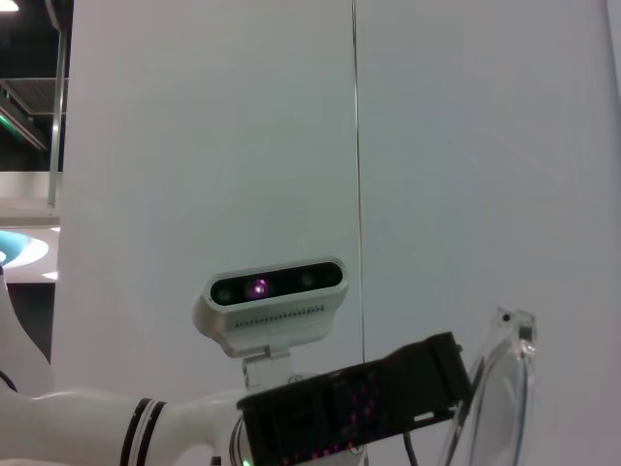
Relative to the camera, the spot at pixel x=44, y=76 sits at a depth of 3.55 m.
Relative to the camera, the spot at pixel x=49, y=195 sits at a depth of 3.49 m.
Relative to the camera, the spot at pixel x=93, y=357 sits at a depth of 0.73 m.
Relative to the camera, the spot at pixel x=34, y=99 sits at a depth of 3.73 m.
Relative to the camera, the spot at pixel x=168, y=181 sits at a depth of 0.76 m.
